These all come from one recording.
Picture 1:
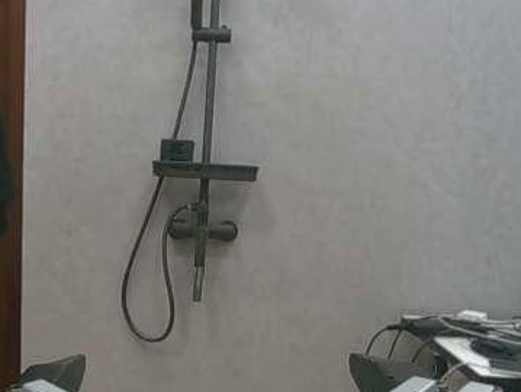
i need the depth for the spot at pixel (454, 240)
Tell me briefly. Looks like 1.67 metres.
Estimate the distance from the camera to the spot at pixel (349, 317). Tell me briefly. The camera is 1.65 metres from the spot at pixel (349, 317).
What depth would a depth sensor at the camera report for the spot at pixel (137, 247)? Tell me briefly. It's roughly 1.60 metres from the lens.
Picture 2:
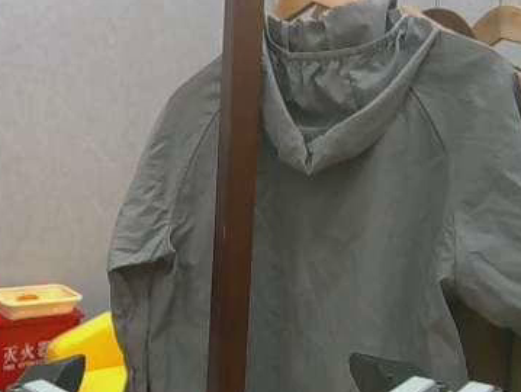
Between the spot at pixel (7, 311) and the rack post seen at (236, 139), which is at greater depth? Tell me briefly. The spot at pixel (7, 311) is more distant.
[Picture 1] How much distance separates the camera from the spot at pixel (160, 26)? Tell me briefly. I'd estimate 1.60 metres.
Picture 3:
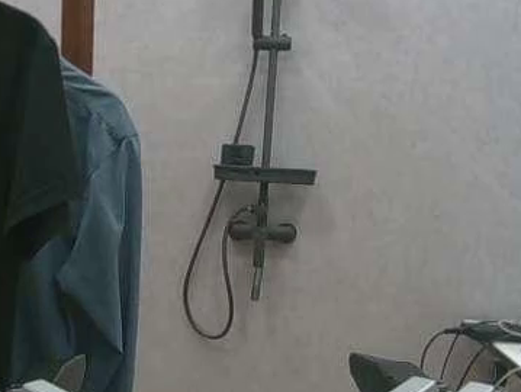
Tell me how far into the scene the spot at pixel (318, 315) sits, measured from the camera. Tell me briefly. Looks like 1.69 metres.
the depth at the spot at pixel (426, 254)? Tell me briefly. The camera is 1.67 metres from the spot at pixel (426, 254).
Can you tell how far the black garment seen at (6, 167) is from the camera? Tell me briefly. Depth: 0.53 metres.
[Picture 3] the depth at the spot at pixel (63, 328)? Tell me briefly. Its depth is about 0.72 metres.
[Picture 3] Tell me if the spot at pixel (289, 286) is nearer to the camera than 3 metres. yes
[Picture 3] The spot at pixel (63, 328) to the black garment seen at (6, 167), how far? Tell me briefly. ~0.28 metres
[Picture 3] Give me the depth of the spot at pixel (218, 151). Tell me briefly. Approximately 1.69 metres.
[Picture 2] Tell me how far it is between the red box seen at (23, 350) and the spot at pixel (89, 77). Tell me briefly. roughly 1.03 metres
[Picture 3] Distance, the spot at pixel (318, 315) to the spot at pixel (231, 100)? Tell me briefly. Somewhere around 0.68 metres.
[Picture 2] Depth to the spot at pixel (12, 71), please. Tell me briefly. The camera is 1.91 metres from the spot at pixel (12, 71).
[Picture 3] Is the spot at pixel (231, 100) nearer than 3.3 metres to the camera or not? yes
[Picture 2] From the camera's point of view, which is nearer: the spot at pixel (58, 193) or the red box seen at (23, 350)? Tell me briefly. The nearer one is the red box seen at (23, 350).
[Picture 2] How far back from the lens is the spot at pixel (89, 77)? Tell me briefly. Estimated at 2.13 metres.
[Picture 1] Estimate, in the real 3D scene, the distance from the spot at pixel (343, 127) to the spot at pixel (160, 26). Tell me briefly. About 0.58 metres.
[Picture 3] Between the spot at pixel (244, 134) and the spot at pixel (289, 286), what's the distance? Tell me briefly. Approximately 0.46 metres.
